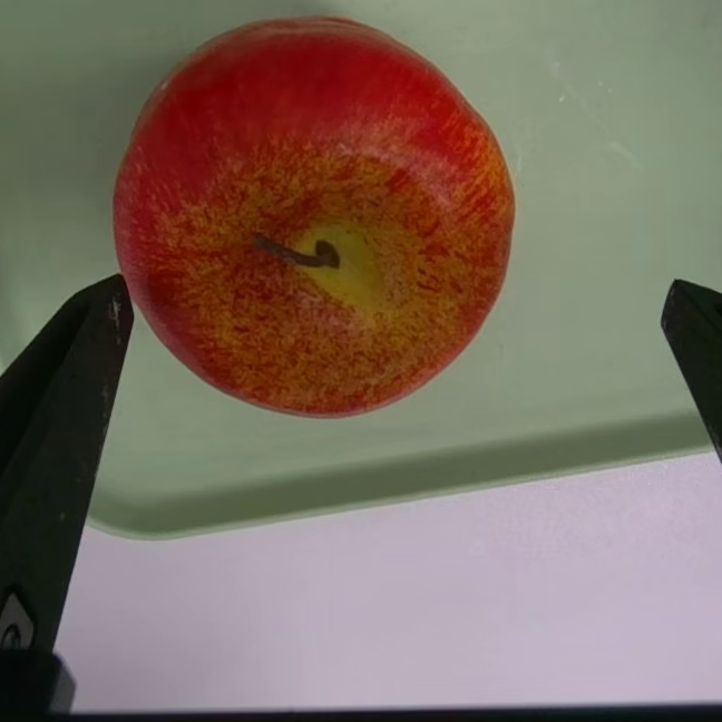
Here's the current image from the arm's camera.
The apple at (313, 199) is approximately 7.3 centimeters in width.
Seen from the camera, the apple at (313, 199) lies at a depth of 12.1 centimeters.
